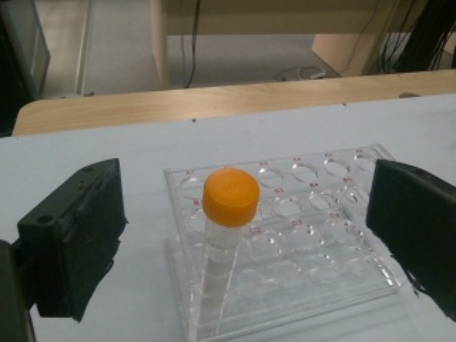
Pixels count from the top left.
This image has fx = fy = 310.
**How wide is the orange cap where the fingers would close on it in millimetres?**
Roughly 20 mm.

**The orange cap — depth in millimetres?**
Roughly 112 mm from the viewpoint.

